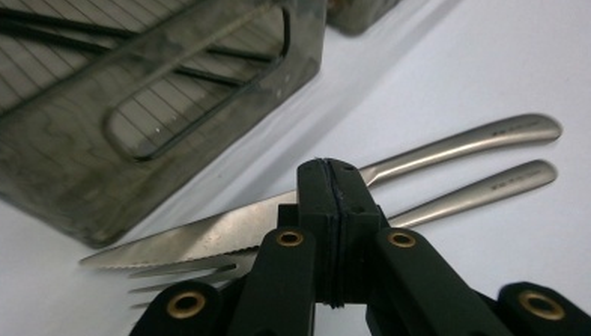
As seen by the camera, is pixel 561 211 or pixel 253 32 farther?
pixel 253 32

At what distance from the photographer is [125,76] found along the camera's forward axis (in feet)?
0.32

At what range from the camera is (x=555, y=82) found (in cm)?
19.1

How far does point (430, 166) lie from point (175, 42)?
12.7cm

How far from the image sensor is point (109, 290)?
13.3 cm

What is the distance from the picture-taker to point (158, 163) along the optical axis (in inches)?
5.21

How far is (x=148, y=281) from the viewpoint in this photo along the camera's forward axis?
0.443 ft

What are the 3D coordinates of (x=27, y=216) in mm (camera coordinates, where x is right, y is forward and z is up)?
(-123, 149, -22)

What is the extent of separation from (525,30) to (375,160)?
15.0cm

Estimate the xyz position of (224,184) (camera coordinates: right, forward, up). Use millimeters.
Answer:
(-34, 158, -8)

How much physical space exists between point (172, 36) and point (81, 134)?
4.0 centimetres

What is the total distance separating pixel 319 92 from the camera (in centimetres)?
18.7

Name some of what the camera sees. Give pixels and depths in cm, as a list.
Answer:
- knife (226, 232): 14.1 cm
- fork (474, 196): 15.2 cm

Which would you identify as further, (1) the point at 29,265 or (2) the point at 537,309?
(1) the point at 29,265

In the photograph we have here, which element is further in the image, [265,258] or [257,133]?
[257,133]

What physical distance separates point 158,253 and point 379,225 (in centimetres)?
10.0

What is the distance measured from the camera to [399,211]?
0.496 ft

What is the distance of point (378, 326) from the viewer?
7.0cm
